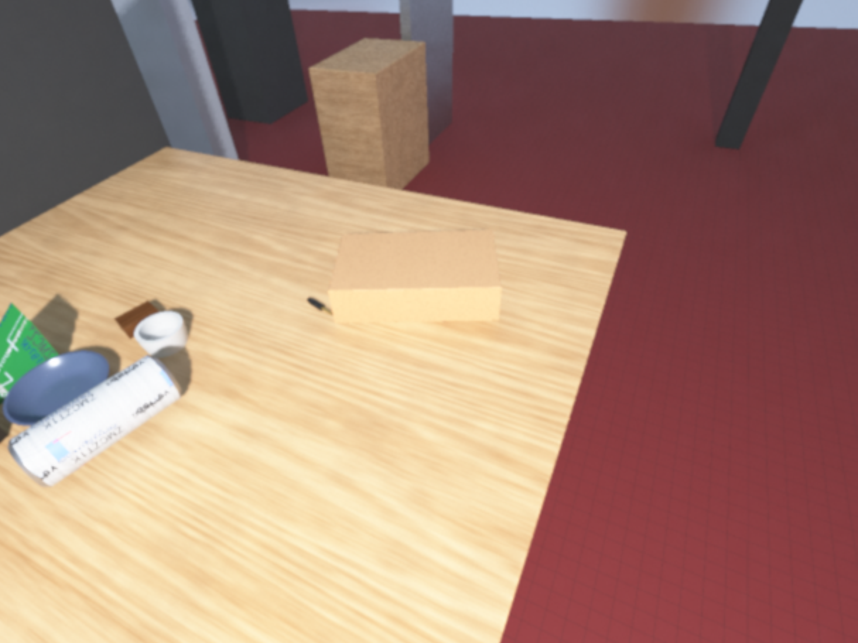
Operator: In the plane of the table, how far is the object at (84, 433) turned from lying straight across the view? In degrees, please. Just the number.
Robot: 50
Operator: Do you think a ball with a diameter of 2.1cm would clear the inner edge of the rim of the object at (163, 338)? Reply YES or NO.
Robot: YES
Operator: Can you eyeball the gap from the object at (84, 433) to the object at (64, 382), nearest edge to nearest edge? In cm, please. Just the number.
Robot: 1.0
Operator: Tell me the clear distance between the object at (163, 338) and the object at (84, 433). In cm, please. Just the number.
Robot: 3.3
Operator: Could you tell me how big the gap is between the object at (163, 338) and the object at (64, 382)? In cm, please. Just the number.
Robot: 3.5
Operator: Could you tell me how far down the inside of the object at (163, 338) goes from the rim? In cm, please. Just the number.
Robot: 1.9
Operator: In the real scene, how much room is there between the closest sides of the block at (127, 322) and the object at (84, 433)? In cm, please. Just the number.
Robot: 9.2
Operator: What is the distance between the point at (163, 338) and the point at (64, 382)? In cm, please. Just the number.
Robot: 11.3
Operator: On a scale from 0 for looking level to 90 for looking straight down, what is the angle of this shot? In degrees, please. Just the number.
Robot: 43
